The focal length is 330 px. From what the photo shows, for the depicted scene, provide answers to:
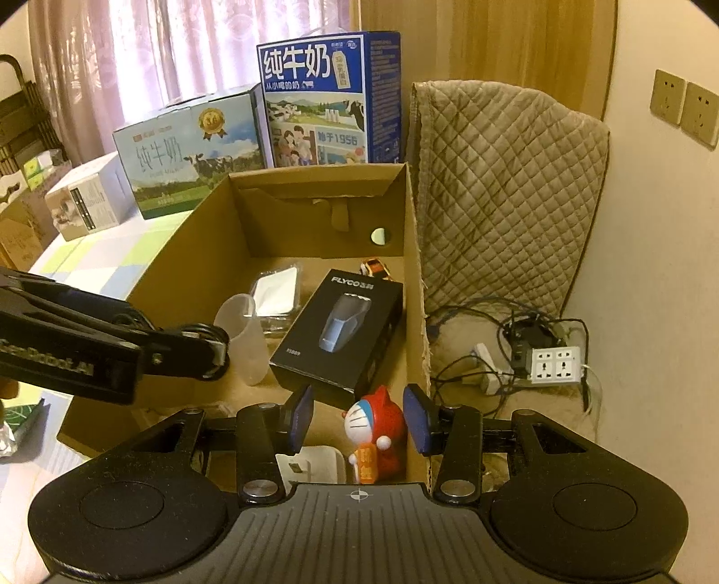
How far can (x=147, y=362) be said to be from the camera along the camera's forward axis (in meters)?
0.110

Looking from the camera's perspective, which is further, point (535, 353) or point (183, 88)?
point (183, 88)

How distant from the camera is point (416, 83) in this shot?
0.471 m

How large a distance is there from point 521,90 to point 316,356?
0.574 metres

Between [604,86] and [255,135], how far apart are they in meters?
0.695

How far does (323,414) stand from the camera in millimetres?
288

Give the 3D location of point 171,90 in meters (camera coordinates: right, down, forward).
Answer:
(-0.849, -1.008, 1.106)

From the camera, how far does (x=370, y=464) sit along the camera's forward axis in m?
0.213

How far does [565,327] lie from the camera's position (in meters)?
0.713

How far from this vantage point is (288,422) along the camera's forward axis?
0.328ft

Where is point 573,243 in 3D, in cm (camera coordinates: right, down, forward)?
(47.6, -15.1, 62.5)

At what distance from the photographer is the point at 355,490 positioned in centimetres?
5.8

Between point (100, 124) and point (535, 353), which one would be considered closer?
point (535, 353)

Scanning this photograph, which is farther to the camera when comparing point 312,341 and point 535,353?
point 535,353

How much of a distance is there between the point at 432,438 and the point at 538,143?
2.069 feet

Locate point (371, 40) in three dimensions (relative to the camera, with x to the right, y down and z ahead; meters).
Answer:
(0.018, -0.359, 0.339)

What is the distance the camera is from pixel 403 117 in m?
0.513

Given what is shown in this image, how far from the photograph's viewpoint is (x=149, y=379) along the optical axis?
23.5 centimetres

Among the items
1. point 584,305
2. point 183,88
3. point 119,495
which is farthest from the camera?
point 183,88

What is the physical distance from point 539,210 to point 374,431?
0.587 meters

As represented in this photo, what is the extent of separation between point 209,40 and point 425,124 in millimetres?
1226

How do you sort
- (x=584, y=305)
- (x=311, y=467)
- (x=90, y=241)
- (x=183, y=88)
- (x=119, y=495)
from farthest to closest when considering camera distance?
(x=183, y=88)
(x=584, y=305)
(x=90, y=241)
(x=311, y=467)
(x=119, y=495)

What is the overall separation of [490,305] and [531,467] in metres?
0.766
